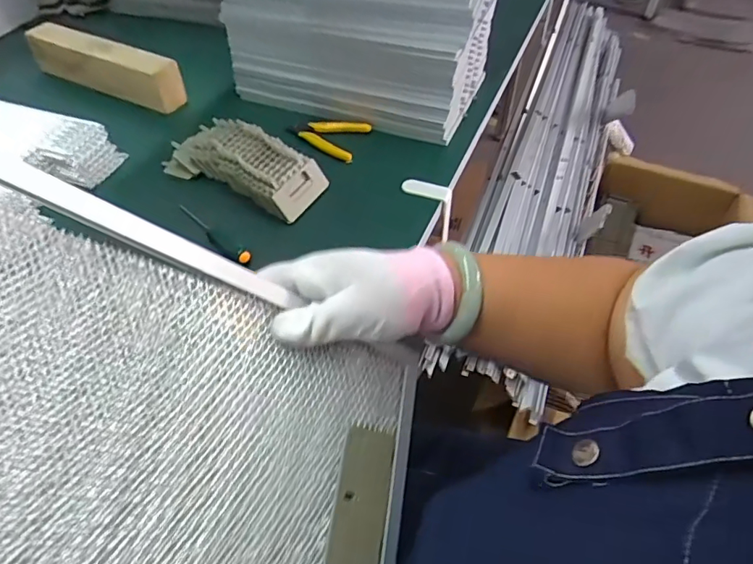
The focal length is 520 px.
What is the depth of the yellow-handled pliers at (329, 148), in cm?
74.4
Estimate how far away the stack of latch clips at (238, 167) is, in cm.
67.0
